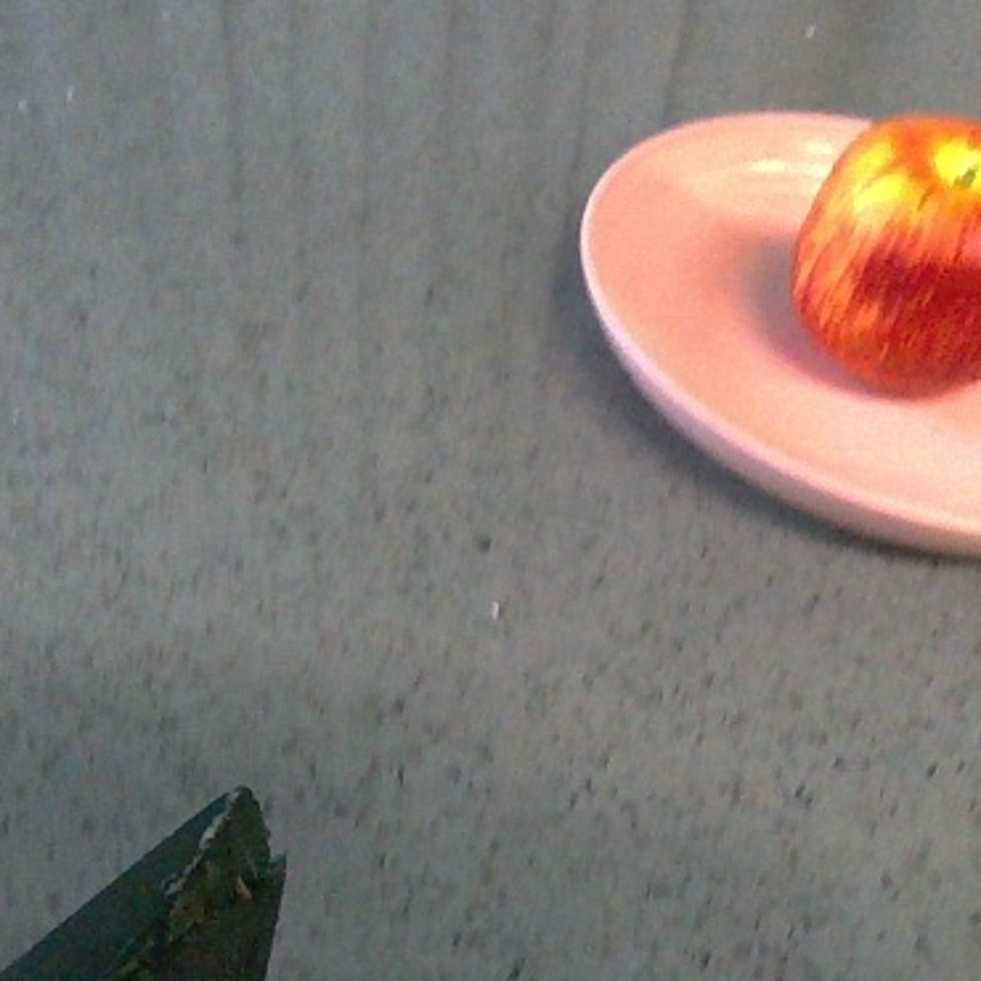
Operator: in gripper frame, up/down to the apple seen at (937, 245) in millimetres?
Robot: Up by 12 mm.
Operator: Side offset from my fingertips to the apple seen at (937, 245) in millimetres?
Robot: Right by 74 mm.
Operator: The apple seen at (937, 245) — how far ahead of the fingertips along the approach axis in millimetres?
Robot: 184 mm.
